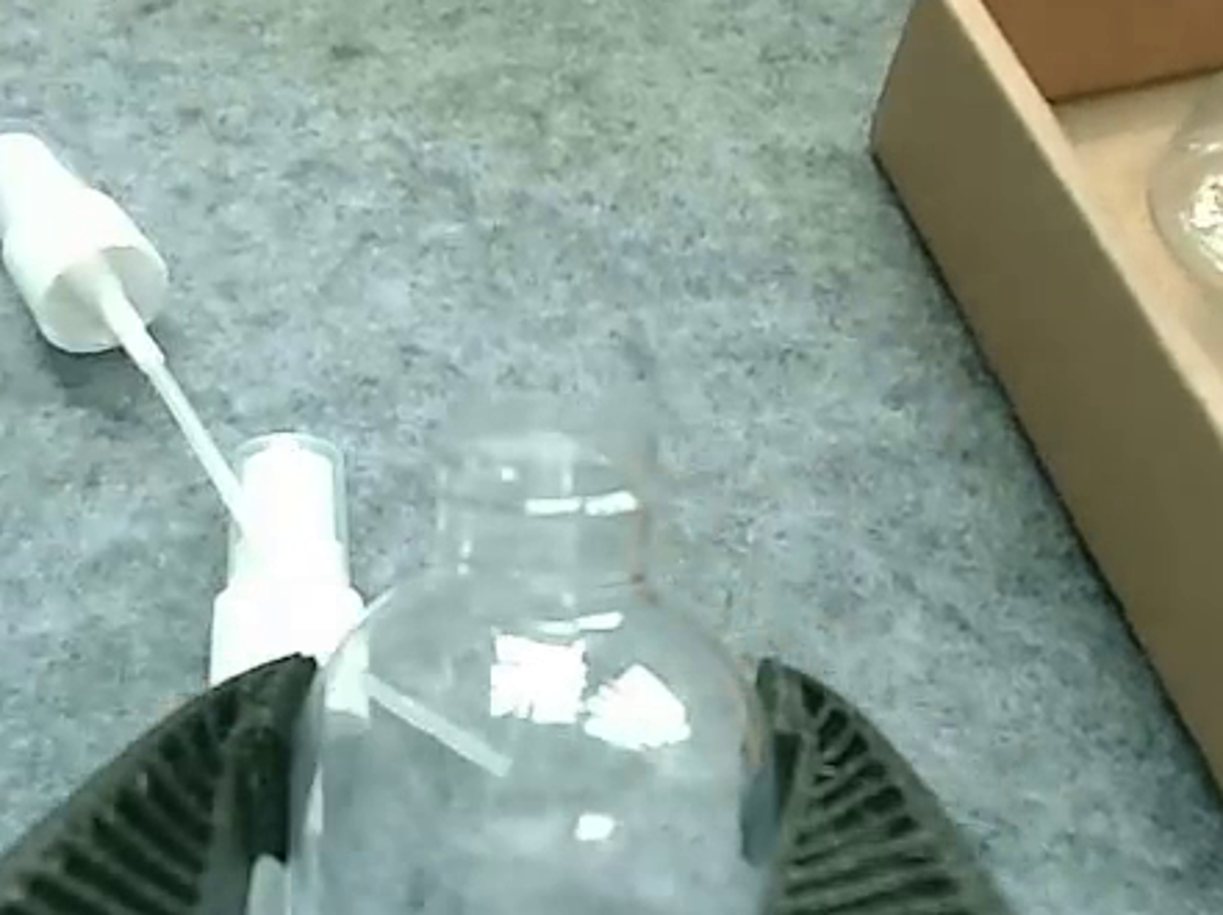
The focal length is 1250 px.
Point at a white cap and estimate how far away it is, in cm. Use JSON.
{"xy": [56, 228], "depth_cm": 20.3}
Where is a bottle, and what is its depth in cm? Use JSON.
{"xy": [539, 791], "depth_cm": 10.6}
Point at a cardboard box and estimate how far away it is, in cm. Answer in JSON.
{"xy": [1063, 42], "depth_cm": 22.9}
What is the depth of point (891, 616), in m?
0.20
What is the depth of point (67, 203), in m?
0.21
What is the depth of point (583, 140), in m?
0.24
